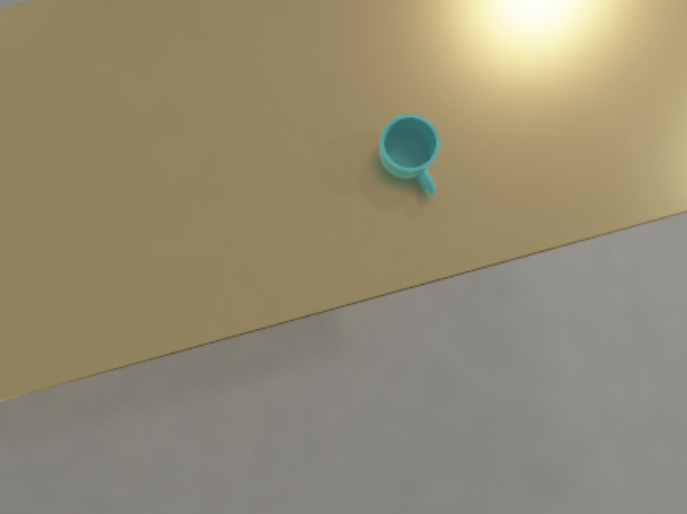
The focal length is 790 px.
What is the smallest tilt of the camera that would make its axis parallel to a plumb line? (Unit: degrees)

Approximately 5°

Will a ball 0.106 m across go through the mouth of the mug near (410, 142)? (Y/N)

N

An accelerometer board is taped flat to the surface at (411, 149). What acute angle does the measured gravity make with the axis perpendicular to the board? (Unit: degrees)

Approximately 0°

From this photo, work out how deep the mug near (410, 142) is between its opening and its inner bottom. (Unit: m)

Approximately 0.051 m

